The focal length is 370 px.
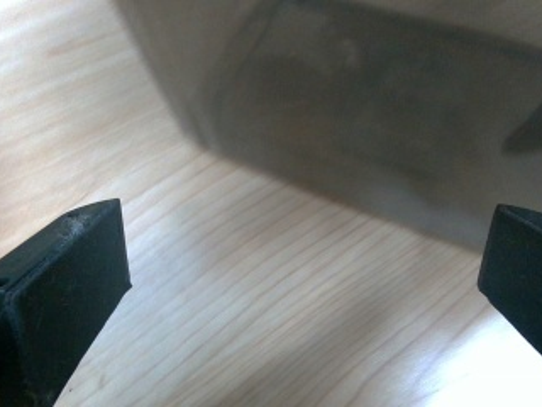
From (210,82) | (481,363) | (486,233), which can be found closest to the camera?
(481,363)

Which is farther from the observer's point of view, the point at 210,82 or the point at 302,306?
the point at 210,82

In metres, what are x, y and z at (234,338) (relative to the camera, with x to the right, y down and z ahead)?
(-0.013, 0.048, 0.131)

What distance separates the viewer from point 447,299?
137mm

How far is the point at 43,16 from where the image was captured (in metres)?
0.207

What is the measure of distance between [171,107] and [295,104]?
0.196ft

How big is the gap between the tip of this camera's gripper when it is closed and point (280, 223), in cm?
3.7

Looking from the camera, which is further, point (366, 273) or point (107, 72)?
point (107, 72)

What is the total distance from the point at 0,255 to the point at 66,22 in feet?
0.446

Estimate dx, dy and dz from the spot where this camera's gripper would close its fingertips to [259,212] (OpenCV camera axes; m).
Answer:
(-0.014, -0.004, 0.039)

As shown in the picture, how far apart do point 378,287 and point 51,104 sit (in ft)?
0.569

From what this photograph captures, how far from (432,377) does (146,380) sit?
3.87 inches

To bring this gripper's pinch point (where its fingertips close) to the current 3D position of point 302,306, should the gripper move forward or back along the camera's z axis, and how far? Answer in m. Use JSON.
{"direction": "forward", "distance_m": 0.023}

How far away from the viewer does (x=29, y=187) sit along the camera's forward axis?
15.9 centimetres

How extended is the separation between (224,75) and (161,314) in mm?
118

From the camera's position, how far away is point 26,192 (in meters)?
0.157

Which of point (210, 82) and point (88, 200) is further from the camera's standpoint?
point (210, 82)

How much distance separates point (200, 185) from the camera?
15.9 cm

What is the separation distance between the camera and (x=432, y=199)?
15.5 centimetres

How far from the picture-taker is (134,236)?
0.148m

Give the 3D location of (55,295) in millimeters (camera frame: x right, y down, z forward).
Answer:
(-39, 17, 66)

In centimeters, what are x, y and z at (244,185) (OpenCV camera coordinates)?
(-1.1, -0.8, 15.8)

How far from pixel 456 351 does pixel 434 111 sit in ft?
0.353

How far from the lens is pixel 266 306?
0.136 meters

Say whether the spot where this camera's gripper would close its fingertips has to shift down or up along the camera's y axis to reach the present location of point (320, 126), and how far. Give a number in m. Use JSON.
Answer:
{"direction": "up", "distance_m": 0.044}

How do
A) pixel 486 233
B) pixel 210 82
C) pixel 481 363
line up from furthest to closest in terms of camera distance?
pixel 210 82 > pixel 486 233 > pixel 481 363

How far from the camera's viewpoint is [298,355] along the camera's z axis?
129 mm
